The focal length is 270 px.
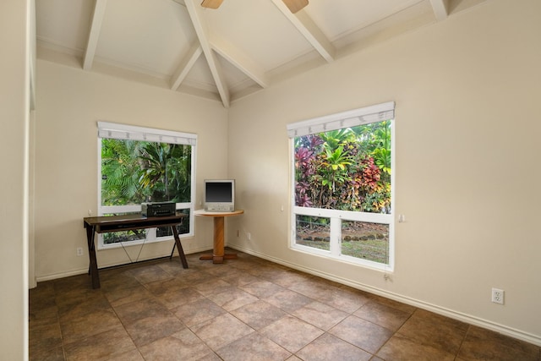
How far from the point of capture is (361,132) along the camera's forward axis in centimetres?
319

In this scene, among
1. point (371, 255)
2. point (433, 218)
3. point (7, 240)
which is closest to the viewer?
point (7, 240)

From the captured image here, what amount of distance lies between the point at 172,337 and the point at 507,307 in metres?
2.74

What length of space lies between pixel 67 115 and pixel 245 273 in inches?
122

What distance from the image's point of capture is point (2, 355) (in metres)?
1.24

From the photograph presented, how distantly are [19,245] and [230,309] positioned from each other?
1.81 m

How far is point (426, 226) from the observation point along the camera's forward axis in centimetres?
262

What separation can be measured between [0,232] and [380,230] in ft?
10.2

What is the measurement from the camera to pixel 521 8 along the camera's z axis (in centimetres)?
213

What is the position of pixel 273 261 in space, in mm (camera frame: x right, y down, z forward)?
(46, 1259, 4141)

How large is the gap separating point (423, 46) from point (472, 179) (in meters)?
1.37

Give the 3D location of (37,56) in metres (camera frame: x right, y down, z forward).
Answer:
(-2.82, -1.50, 3.23)

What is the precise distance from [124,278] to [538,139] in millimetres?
4441

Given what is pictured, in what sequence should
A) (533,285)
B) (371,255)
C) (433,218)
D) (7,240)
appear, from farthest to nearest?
(371,255), (433,218), (533,285), (7,240)

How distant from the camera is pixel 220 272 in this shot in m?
3.66

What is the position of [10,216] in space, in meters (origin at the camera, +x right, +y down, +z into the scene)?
(-1.27, 0.18, 1.30)

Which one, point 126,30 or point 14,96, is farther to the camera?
point 126,30

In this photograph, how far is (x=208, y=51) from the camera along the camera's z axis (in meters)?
3.51

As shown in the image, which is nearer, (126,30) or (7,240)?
(7,240)

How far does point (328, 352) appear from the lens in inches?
77.4

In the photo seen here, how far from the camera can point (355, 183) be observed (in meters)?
3.25

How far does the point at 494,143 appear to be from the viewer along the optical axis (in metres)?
2.24

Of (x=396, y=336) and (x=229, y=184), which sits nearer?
(x=396, y=336)
